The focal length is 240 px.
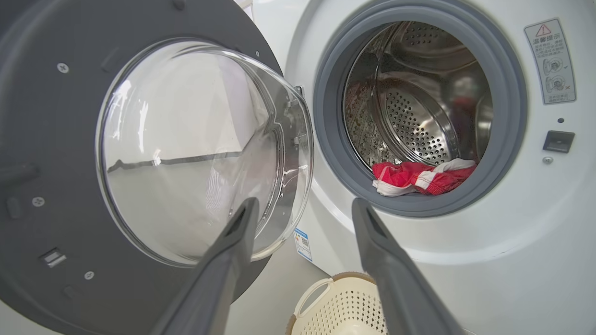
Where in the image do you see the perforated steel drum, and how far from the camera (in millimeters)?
(418, 132), 700 millimeters

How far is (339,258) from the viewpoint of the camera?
0.583 m

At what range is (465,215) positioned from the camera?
33.8 cm

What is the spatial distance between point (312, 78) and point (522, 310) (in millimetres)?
486

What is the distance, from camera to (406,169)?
1.533 ft

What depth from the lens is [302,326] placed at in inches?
17.49

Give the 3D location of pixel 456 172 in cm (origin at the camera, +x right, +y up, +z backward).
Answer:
(28.1, -0.9, -41.2)

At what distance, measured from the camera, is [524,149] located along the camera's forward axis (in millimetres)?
259

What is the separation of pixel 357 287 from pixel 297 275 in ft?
0.804

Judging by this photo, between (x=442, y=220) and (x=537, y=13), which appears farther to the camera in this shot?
(x=442, y=220)

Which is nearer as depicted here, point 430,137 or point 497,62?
point 497,62

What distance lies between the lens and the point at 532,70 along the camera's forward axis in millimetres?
229

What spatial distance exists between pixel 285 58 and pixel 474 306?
1.773 ft

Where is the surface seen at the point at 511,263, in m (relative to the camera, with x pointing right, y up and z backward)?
(0.277, -0.125, -0.293)

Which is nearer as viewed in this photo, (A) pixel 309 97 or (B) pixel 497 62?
(B) pixel 497 62

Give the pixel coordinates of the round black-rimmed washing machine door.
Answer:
(192, 152)

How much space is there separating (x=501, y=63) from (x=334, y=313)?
0.531 meters

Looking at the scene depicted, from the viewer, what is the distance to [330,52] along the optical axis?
400 millimetres

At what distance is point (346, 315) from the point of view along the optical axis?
0.526m
